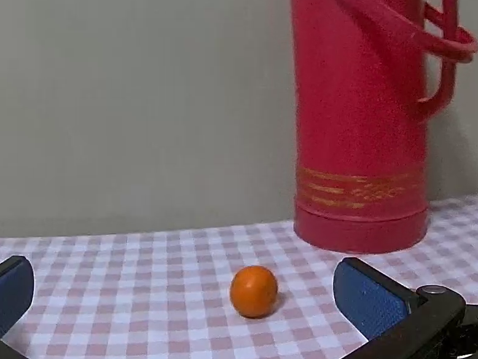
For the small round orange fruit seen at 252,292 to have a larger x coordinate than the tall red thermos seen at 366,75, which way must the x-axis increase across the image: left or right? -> left
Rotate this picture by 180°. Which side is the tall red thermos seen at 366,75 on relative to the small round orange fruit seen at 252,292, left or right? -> left
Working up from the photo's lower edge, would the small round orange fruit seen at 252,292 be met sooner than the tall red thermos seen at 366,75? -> yes
